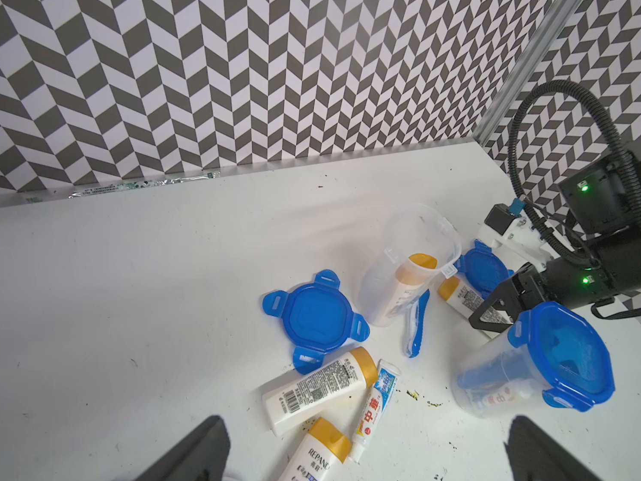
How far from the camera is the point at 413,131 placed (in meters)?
0.625

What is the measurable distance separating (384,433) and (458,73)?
24.05 inches

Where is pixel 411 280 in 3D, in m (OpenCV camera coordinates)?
(0.093, 0.038, 0.279)

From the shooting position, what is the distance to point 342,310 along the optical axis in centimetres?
35.8

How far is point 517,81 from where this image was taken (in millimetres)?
634

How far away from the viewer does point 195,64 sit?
0.376m

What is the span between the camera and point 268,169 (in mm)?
507

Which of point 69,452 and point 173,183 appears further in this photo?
point 173,183

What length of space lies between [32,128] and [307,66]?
12.76 inches

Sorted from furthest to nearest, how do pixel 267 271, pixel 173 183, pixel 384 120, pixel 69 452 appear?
1. pixel 384 120
2. pixel 173 183
3. pixel 267 271
4. pixel 69 452

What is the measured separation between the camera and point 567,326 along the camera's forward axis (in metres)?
0.239

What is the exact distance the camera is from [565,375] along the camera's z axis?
0.209 metres

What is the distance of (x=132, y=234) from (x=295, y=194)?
217 millimetres

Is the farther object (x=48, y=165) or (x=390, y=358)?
(x=48, y=165)

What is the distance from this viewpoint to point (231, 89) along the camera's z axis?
1.351ft

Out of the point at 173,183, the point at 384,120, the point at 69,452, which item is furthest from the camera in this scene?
the point at 384,120

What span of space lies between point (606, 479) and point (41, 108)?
75.4 centimetres

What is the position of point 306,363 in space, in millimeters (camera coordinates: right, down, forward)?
(-13, 130, 319)

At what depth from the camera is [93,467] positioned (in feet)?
0.818

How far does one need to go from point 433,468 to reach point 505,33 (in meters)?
0.700

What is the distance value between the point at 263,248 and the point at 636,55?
2.307 feet

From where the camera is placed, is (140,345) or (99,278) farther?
(99,278)

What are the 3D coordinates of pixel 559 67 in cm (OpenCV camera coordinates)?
(50.0, -34.0, 56.9)
